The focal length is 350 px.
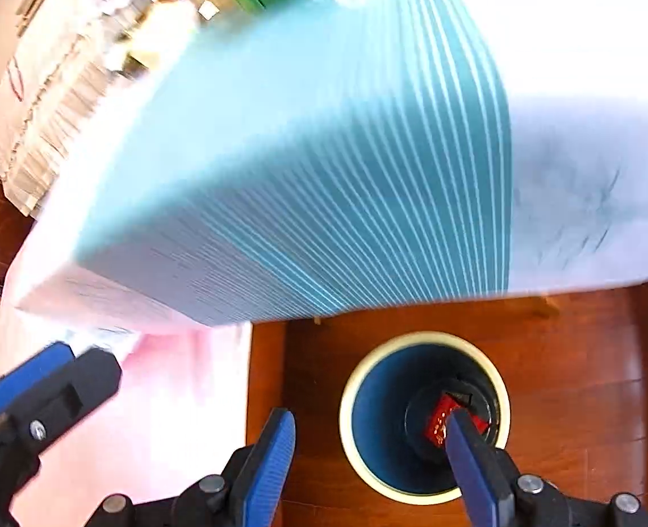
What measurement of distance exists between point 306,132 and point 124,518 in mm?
116

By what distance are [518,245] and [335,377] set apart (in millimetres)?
675

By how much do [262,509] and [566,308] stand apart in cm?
72.4

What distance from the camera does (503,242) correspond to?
0.444 feet

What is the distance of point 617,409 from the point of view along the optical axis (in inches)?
17.68

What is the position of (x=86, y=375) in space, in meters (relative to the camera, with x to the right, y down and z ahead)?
(-0.080, 0.032, 0.090)

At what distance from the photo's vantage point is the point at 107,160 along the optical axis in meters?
0.21

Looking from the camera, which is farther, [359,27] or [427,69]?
[359,27]

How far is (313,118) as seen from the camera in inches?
4.06

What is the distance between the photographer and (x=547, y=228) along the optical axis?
12.1cm

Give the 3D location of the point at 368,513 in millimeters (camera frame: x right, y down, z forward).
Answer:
(81, 519, 588)

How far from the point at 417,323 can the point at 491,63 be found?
0.69 metres

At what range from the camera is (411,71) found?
93mm

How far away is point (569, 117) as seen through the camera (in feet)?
0.25

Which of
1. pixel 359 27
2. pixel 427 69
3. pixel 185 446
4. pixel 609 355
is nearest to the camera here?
pixel 427 69

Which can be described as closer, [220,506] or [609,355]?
[220,506]

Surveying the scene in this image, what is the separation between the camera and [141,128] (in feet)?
0.65

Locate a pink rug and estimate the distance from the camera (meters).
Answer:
(164, 417), 0.372 meters
